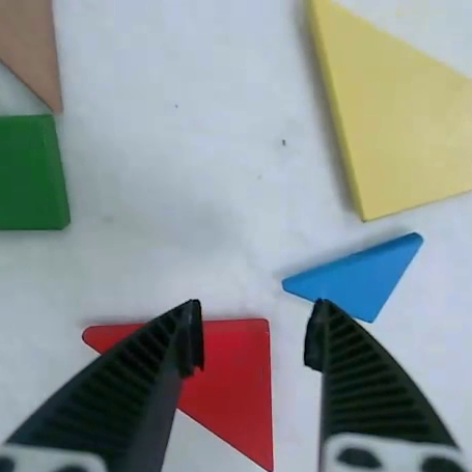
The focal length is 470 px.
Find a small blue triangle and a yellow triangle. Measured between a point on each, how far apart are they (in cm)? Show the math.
Small blue triangle: at (354, 278), depth ≈ 15.7 cm
Yellow triangle: at (410, 125), depth ≈ 13.9 cm
Gap across the image ≈ 4.8 cm
Depth gap = 15.7 - 13.9 = 1.8 cm
Total distance = √(gap across the image² + depth gap²) = √(4.8² + 1.8²) = 5.1 cm
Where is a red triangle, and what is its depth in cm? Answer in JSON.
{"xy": [230, 379], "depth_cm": 17.4}
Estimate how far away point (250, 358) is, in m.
0.17
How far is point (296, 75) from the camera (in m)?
0.14
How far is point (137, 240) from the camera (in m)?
0.16
